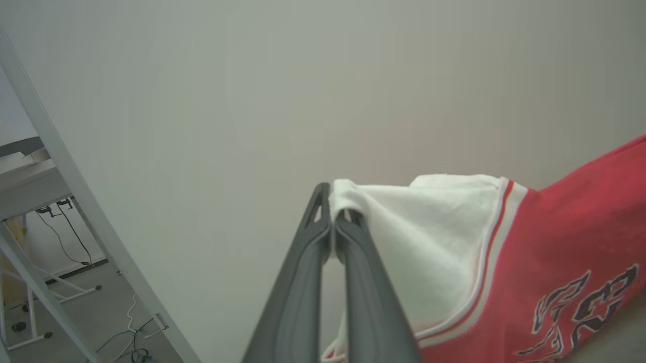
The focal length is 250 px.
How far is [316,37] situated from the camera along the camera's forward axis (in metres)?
0.296

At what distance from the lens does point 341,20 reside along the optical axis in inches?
11.70

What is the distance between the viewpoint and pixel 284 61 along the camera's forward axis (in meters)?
0.297
